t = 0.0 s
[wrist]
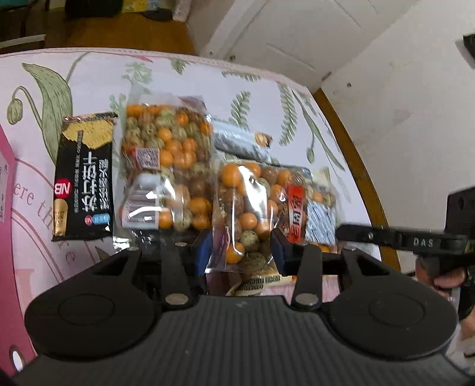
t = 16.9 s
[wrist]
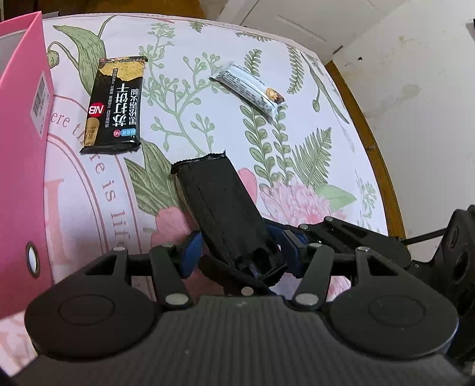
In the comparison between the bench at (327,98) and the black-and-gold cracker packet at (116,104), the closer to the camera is the black-and-gold cracker packet.
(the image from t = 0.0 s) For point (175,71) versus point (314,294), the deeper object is point (175,71).
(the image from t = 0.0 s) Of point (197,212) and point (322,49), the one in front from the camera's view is point (197,212).
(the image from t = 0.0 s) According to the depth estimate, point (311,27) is 1030 mm from the camera.
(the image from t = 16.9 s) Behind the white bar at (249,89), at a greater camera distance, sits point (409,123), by 837 mm.
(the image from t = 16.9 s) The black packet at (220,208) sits 168 mm from the camera.
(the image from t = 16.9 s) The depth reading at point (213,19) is 1015 mm.
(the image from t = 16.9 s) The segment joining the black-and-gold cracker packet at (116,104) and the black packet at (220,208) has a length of 139 mm.
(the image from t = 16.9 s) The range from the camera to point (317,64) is 466 mm.
